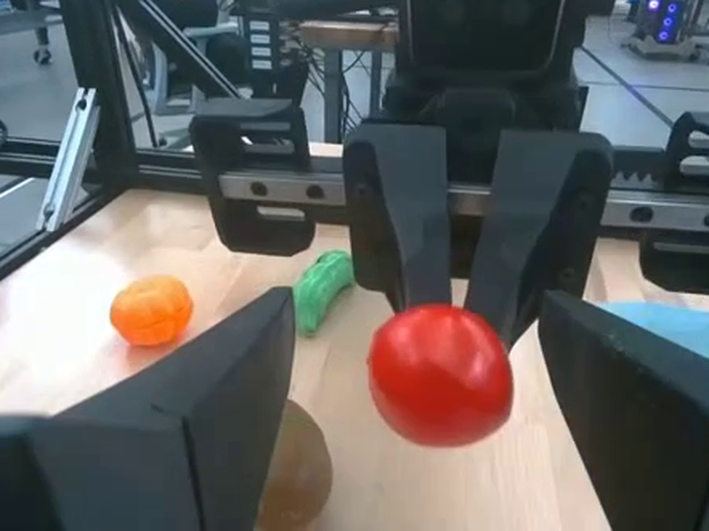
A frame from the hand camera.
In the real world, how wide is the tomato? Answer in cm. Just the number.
2.5
